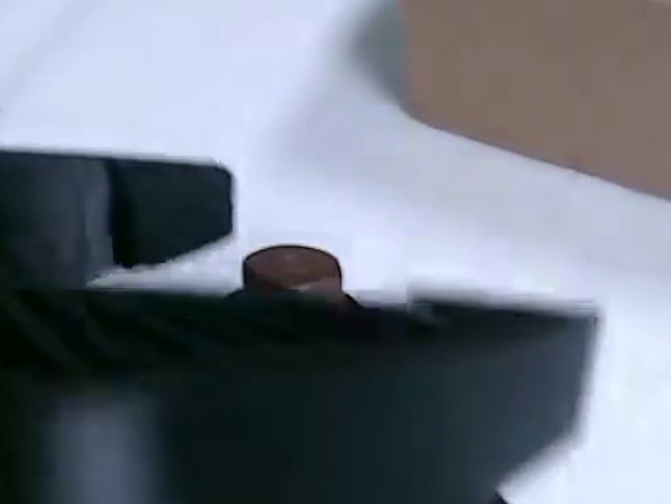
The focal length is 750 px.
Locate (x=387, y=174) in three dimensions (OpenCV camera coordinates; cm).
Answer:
(1.6, -2.4, 24.0)

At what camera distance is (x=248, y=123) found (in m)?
0.265

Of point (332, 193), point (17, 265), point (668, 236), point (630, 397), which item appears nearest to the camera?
point (17, 265)

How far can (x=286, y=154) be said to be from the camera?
0.831 ft

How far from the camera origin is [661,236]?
8.27 inches

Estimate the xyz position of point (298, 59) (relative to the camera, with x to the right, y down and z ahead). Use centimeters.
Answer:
(-1.4, -7.0, 27.9)

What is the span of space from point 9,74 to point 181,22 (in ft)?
0.240

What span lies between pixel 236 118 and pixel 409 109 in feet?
0.199

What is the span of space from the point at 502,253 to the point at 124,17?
192 millimetres

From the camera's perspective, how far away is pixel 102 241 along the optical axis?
9.8cm

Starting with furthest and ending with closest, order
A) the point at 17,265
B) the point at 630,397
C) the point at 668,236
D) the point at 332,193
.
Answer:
the point at 332,193 > the point at 668,236 > the point at 630,397 > the point at 17,265

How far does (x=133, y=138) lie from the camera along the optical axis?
271 mm

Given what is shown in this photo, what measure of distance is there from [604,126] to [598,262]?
0.119 feet

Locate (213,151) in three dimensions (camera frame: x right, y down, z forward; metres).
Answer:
(-0.042, -0.035, 0.261)

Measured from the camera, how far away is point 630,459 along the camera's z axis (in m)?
0.177

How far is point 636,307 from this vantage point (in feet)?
0.655

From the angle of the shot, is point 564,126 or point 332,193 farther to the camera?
point 332,193

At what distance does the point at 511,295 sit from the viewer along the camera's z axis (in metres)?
0.208

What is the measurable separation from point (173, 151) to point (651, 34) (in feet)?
0.512

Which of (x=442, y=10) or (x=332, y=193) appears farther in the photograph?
(x=332, y=193)

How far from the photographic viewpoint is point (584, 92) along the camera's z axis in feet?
0.649

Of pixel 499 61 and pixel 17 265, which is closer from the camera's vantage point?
pixel 17 265

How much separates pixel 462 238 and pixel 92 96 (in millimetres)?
156
